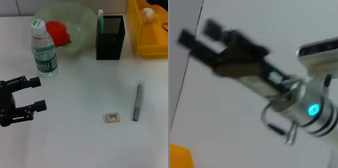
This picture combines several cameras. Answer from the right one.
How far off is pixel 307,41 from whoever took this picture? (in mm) approximately 898 mm
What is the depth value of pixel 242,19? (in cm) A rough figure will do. approximately 92 cm
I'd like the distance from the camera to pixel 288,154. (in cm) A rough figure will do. approximately 90 cm
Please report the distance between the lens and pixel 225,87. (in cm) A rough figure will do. approximately 93 cm
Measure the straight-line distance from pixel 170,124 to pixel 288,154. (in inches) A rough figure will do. approximately 12 in
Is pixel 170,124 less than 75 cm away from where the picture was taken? no
